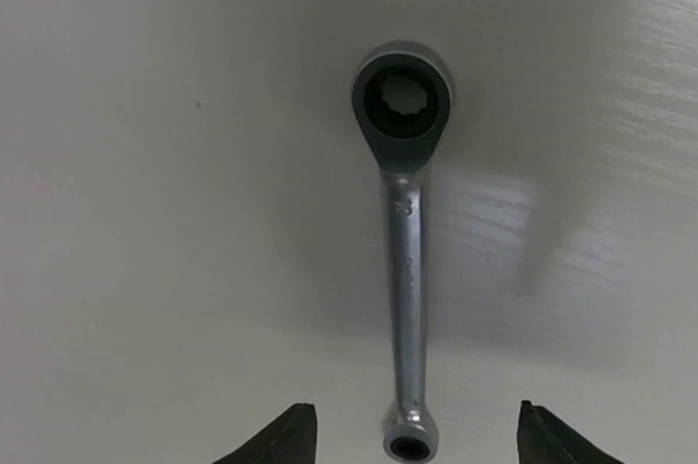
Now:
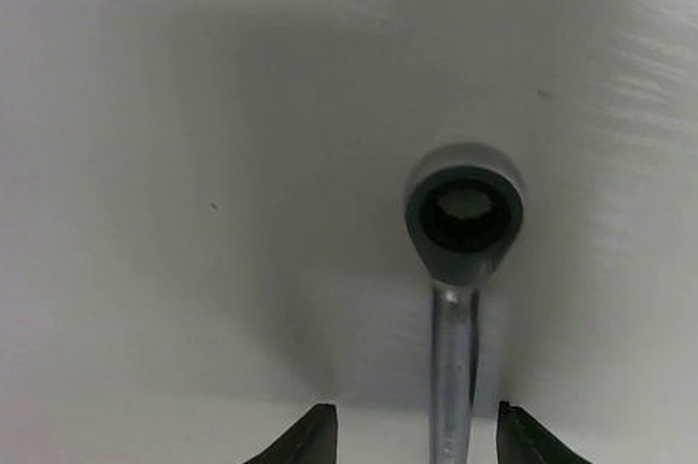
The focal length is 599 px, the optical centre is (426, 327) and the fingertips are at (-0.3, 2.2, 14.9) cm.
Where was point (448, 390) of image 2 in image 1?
[405, 286]
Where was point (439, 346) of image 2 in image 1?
[396, 238]
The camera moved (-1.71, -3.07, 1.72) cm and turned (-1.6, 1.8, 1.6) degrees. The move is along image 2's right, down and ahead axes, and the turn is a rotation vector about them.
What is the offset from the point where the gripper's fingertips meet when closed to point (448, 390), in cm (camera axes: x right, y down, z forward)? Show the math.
Same point in image 1: (405, 286)
Lens distortion: small
Without the rotation = (405, 286) rotated by (1.6, -1.8, -1.6) degrees = (385, 270)
Shift in y = 270 - 390 = -120 px
Pixels from centre = 270 - 327 = -57 px
Depth = (focal length * move down - pixels from centre * move ahead) / shift = (599 * (-3.07) - (-57) * 1.72) / (-120) = (-1838.93 - (-98.04)) / (-120) = -1740.89 / (-120) = 14.5 cm
Right of the camera = (x - centre x) * depth / focal length = (448 - 426) * 14.5 / 599 = 0.5 cm
Down from the camera = (y - centre y) * depth / focal length = (390 - 327) * 14.5 / 599 = 1.5 cm
From the fingertips = (right, down, depth) - fingertips = (0.5, 1.5, 14.5) - (-0.3, 2.2, 14.9) = (0.8, -0.7, -0.4) cm
Would closing now pinch that exact spot? yes
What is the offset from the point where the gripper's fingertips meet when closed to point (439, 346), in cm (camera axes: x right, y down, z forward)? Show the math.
Same point in image 1: (396, 238)
Lens distortion: small
Without the rotation = (396, 238) rotated by (1.6, -1.8, -1.6) degrees = (374, 222)
Shift in y = 222 - 346 = -124 px
Pixels from centre = 222 - 327 = -105 px
Depth = (focal length * move down - pixels from centre * move ahead) / shift = (599 * (-3.07) - (-105) * 1.72) / (-124) = (-1838.93 - (-180.6)) / (-124) = -1658.33 / (-124) = 13.4 cm
Right of the camera = (x - centre x) * depth / focal length = (439 - 426) * 13.4 / 599 = 0.3 cm
Down from the camera = (y - centre y) * depth / focal length = (346 - 327) * 13.4 / 599 = 0.4 cm
From the fingertips = (right, down, depth) - fingertips = (0.3, 0.4, 13.4) - (-0.3, 2.2, 14.9) = (0.6, -1.8, -1.5) cm
Would closing now pinch that exact spot? no
